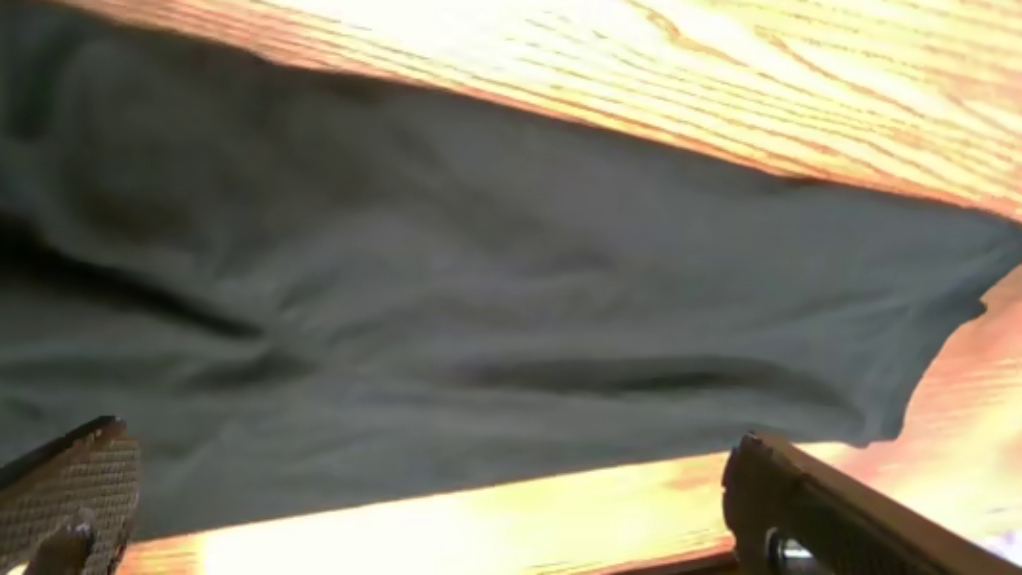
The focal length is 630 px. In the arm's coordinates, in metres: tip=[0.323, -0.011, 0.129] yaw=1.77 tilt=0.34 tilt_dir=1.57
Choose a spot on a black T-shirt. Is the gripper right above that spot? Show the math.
Black T-shirt: at (397, 290)
Where the gripper would land: (296, 133)
Error right in the picture ~ 0.034 m
Error up in the picture ~ -0.072 m
Picture right, in the arm's axes = (cos(yaw), sin(yaw)) = (cos(1.77), sin(1.77)) = (-0.198, 0.980)
Picture up, in the arm's axes = (-sin(yaw), cos(yaw)) = (-0.980, -0.198)
Move = error right * picture right + error up * picture up = 0.034 * (-0.198, 0.980) + (-0.072) * (-0.980, -0.198) = (0.064, 0.048) m
Target = tip + move = (0.323, -0.011) + (0.064, 0.048) = (0.387, 0.037) m
Distance to move = sqrt(0.064**2 + 0.048**2) = 0.080 m
Lined up (within 0.02 m)? 0.080 >= 0.02, so no
